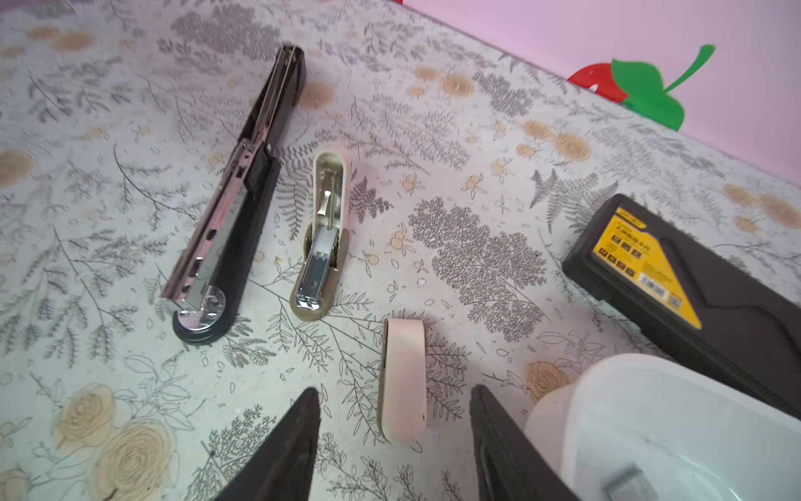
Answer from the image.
**Question:** Scanning this image right to left, as in Arabic, would you reach the white tray @ (x=576, y=390) after or before the centre?
**Answer:** before

**Question:** Which direction, left or right, would you tug the staples to get it nearer the middle of the image?
**Answer:** left

**Question:** Shifting my gaze from the staples to the opened beige stapler @ (x=322, y=242) in this shot, do my eyes move right or left?
**Answer:** left

**Question:** Suppose the image is mirrored so that its top and bottom trade places. Is the white tray @ (x=576, y=390) then on the left or right side?
**Answer:** right

**Question:** Scanning the photo from top to bottom, do you reach the staples before the opened beige stapler @ (x=322, y=242)?
**Answer:** no

